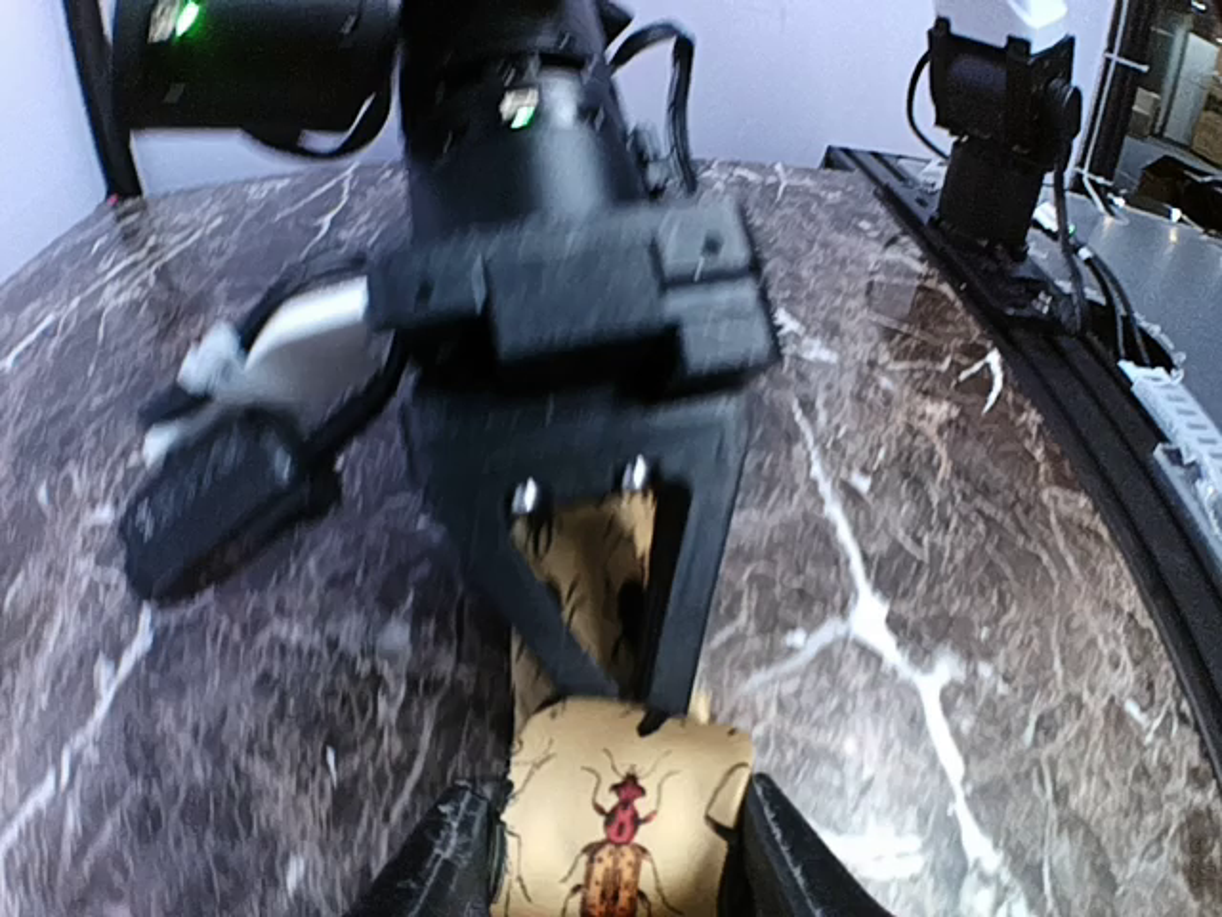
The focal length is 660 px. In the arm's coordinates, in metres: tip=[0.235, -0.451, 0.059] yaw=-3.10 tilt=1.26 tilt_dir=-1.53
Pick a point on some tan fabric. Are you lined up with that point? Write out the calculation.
Tan fabric: pixel (646, 858)
Going straight down, the gripper lands at: (610, 808)
Offset right in the picture ≈ 0.005 m
Offset up in the picture ≈ -0.010 m
Picture right, in the arm's axes = (cos(yaw), sin(yaw)) = (cos(-3.10), sin(-3.10)) = (-0.999, -0.042)
Picture up, in the arm's axes = (-sin(yaw), cos(yaw)) = (0.042, -0.999)
Move = offset right · picture right + offset up · picture up = 0.005 · (-0.999, -0.042) + (-0.010) · (0.042, -0.999) = (-0.005, 0.010) m
New position = tip + move = (0.235, -0.451) + (-0.005, 0.010) = (0.230, -0.441) m
Distance to move = √((-0.005)² + 0.010²) = 0.011 m
Lined up (within 0.02 m)? 0.011 < 0.02, so yes
